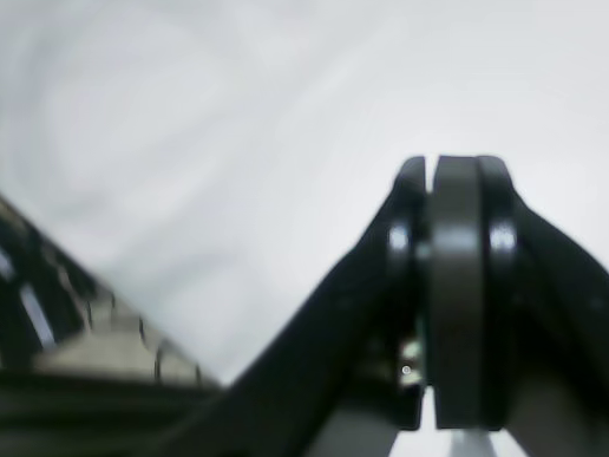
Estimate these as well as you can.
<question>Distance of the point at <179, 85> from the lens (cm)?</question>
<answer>roughly 37.4 centimeters</answer>
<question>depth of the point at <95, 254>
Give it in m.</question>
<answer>roughly 0.362 meters</answer>
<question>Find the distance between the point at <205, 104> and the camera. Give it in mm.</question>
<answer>roughly 368 millimeters</answer>
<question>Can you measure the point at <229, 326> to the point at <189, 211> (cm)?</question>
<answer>roughly 6.4 centimeters</answer>
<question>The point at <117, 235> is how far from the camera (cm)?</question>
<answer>roughly 36.2 centimeters</answer>
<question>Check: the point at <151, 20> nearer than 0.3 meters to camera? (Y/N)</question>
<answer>N</answer>
